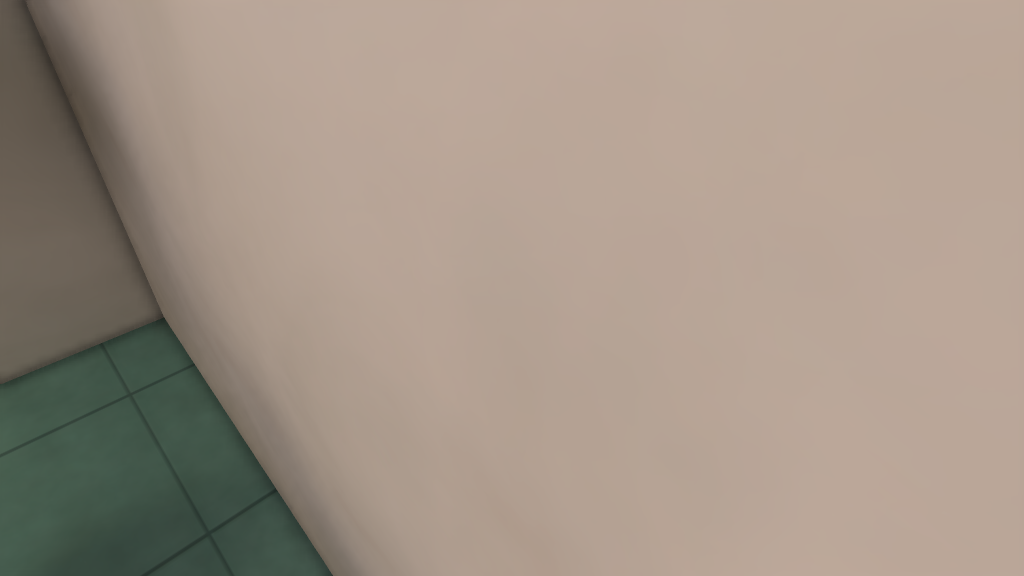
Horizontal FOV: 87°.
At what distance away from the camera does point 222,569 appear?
1.101 meters

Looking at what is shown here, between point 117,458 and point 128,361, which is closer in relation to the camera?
point 117,458

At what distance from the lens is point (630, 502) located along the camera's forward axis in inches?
8.88

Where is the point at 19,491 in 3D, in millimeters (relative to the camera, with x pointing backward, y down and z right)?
(-1125, 426, -1031)

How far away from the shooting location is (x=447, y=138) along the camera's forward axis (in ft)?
0.695

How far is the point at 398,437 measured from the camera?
1.366 ft

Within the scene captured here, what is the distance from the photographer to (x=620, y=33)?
14.0 centimetres

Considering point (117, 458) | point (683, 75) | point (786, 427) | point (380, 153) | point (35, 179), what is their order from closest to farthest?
point (683, 75), point (786, 427), point (380, 153), point (35, 179), point (117, 458)

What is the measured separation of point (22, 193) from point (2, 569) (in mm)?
725

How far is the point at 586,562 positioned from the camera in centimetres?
27.7

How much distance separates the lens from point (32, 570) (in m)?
1.040

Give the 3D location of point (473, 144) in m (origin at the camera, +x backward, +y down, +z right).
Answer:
(-0.202, -0.054, -0.014)

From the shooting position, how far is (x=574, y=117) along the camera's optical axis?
6.37 inches

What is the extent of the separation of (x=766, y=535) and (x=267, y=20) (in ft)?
1.062

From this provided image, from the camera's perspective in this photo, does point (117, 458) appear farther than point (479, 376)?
Yes

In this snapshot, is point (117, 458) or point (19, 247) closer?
point (19, 247)

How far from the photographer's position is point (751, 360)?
0.501 ft

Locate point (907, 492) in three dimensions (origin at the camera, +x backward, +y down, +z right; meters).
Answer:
(-0.135, 0.052, 0.100)

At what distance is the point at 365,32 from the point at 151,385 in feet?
4.693

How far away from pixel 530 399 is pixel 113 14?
553mm

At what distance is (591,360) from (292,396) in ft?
1.779

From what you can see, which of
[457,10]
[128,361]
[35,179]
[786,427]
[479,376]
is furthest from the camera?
[128,361]

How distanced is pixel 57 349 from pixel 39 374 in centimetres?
6.9
